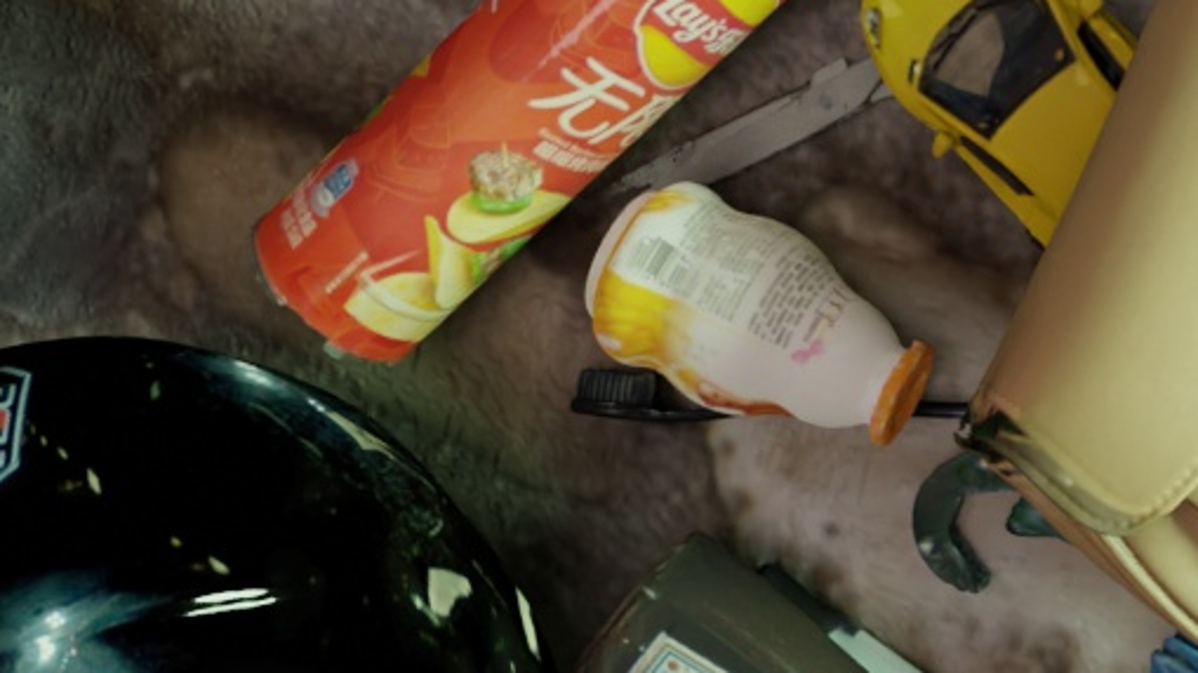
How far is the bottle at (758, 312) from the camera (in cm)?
68.7
